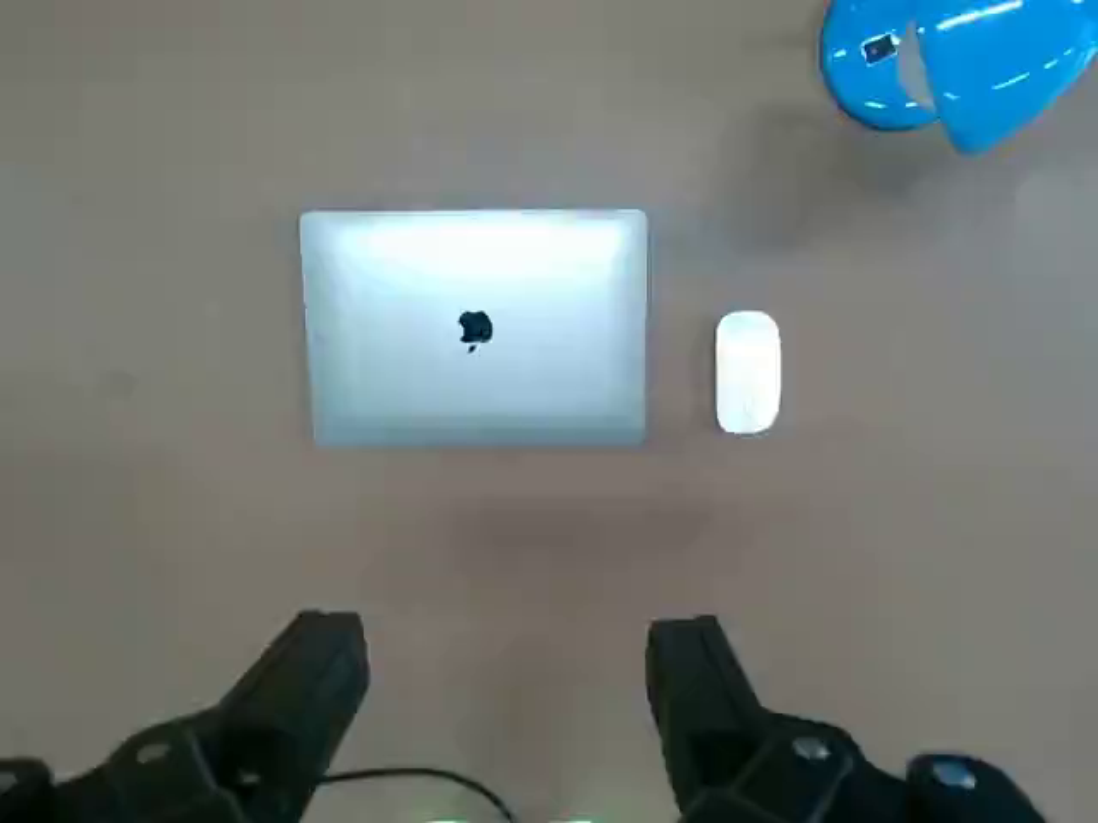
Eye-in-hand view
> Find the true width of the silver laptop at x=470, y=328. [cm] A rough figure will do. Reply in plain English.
21 centimetres or so.
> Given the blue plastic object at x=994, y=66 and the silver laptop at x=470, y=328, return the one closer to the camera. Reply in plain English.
I'd say the blue plastic object.
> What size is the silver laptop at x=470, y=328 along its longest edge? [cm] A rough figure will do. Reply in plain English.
Approximately 30 centimetres.
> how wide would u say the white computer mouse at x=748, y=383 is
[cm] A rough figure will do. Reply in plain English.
About 6 centimetres, judging by the image.
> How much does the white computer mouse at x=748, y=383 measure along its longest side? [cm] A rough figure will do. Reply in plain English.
11 centimetres end to end.
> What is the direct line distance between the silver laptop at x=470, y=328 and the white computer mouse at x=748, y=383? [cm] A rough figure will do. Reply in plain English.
About 26 centimetres.
